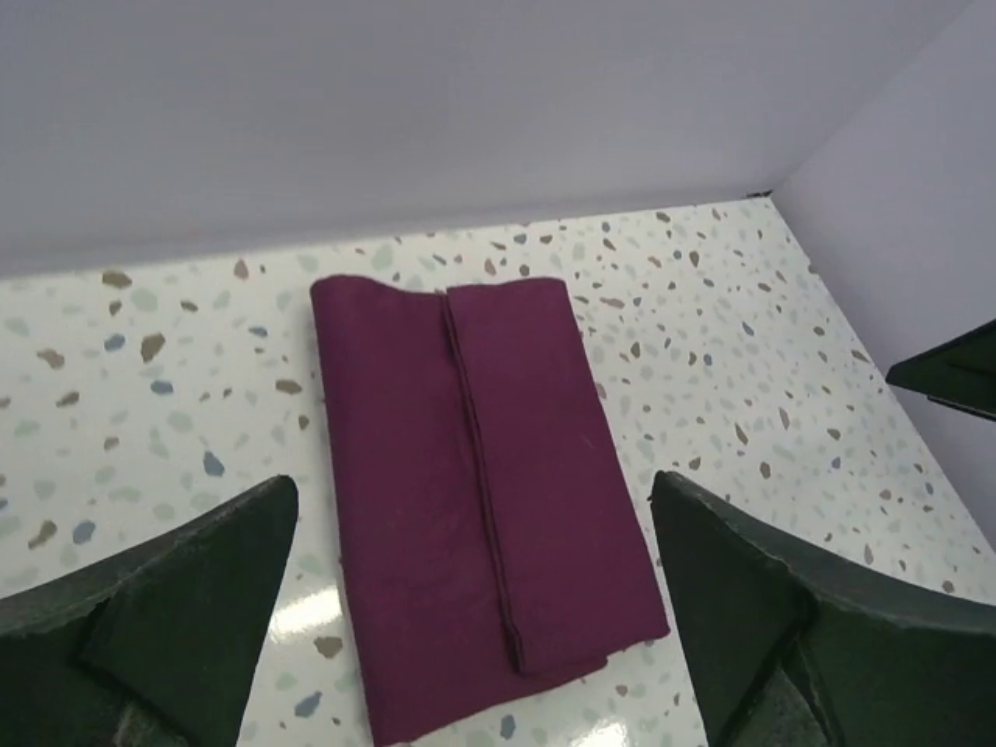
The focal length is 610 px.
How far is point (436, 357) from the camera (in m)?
0.526
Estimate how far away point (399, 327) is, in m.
0.518
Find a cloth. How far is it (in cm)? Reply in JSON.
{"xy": [500, 568], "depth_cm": 46.9}
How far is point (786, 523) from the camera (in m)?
0.628
